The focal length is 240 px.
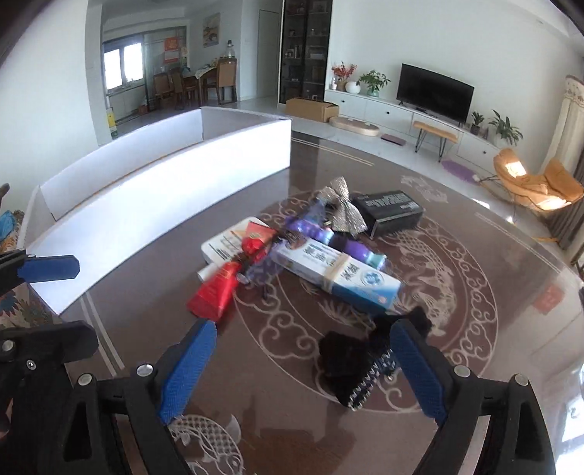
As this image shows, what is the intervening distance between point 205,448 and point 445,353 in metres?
0.243

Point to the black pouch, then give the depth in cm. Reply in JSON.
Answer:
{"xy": [349, 359], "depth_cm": 16.0}

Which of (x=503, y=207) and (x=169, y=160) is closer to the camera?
(x=169, y=160)

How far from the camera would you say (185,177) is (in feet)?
0.978

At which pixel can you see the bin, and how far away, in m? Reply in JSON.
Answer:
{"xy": [150, 199], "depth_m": 0.269}

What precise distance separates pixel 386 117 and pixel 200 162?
2829 mm

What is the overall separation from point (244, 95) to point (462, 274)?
4.846 m

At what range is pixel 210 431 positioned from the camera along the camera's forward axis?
13.7 centimetres

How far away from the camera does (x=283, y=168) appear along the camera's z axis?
46.1 centimetres

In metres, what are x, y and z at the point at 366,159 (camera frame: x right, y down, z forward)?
(0.178, -0.191, 0.534)

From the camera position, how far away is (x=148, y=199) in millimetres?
265

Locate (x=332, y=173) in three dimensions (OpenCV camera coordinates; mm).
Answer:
(81, -130, 463)

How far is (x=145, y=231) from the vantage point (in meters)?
0.284

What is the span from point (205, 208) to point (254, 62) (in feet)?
15.848

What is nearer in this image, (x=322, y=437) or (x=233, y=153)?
(x=322, y=437)

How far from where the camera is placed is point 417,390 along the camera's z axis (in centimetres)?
6.7

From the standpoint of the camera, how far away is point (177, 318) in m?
0.219

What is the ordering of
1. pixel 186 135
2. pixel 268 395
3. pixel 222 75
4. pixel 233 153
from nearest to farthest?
pixel 268 395, pixel 233 153, pixel 186 135, pixel 222 75

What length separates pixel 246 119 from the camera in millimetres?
444
